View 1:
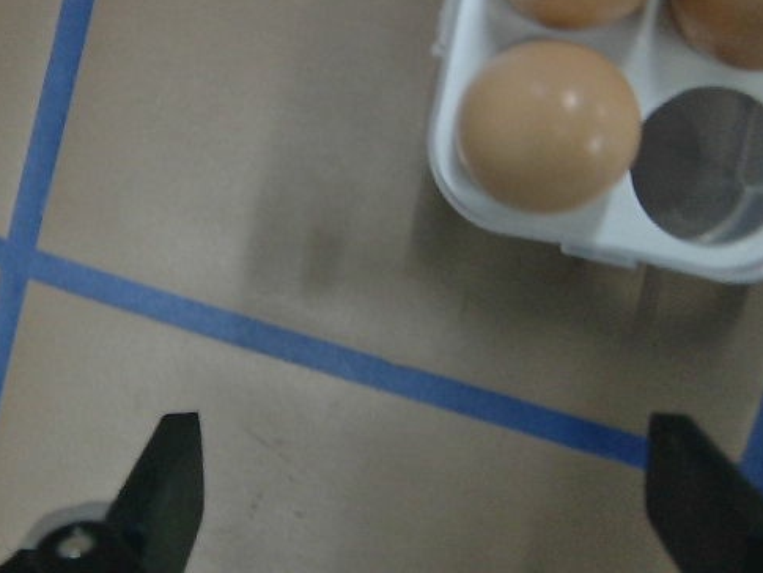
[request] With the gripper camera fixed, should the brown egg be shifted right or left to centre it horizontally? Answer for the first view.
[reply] left
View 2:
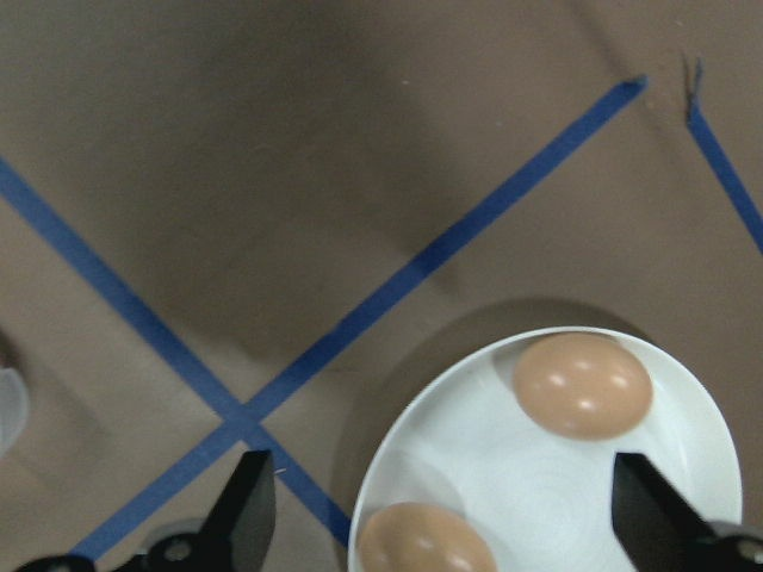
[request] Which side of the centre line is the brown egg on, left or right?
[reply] right
